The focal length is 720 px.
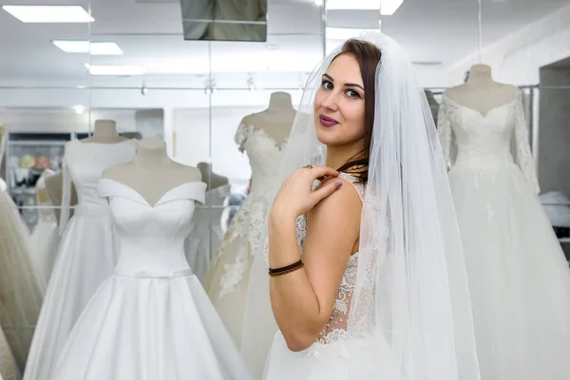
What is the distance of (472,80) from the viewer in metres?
3.70

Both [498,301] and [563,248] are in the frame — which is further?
[563,248]

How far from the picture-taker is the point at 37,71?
4020 mm

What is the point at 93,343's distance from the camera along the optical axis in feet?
9.54

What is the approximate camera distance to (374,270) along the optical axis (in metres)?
1.68

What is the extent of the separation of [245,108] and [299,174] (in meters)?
2.47

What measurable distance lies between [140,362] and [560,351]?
182cm

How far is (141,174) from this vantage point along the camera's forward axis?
315cm

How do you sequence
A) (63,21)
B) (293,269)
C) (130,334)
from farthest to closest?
(63,21), (130,334), (293,269)

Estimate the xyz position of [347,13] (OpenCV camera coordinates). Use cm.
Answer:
(34, -97, 398)

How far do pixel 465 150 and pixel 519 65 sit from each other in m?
0.74

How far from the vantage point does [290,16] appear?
13.2ft

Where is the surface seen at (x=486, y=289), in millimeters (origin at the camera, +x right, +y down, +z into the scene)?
(921, 453, 3291)

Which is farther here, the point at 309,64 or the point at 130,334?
the point at 309,64

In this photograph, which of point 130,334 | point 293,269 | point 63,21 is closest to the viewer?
point 293,269

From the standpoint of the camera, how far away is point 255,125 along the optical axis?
3758 mm

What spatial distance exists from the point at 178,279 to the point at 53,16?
1800 mm

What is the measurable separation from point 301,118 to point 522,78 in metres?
2.44

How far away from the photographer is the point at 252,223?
3535mm

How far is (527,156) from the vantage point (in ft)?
11.9

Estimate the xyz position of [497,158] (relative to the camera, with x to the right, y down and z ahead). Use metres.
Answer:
(1.05, -0.16, 3.58)

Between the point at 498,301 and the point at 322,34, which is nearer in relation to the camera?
the point at 498,301

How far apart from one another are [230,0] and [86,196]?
131cm
